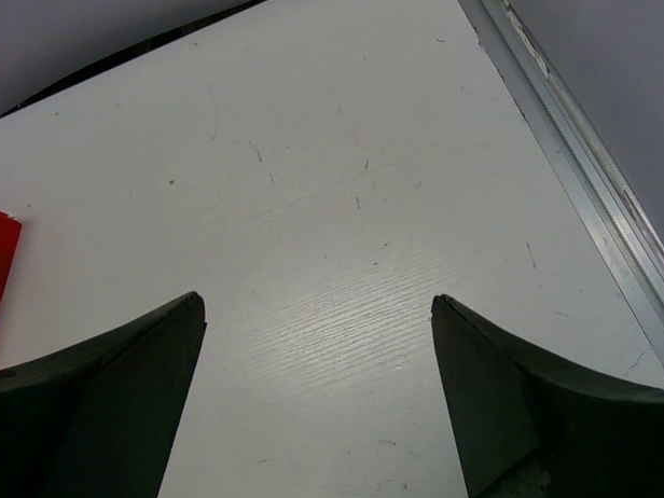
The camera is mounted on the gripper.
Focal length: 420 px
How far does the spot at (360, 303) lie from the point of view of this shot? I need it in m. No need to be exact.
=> Around 0.40 m.
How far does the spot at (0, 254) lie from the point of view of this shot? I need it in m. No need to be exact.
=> Around 0.50 m.
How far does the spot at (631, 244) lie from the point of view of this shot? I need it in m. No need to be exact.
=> Around 0.38 m.
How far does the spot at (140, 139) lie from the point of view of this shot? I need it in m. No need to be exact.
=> Around 0.53 m.
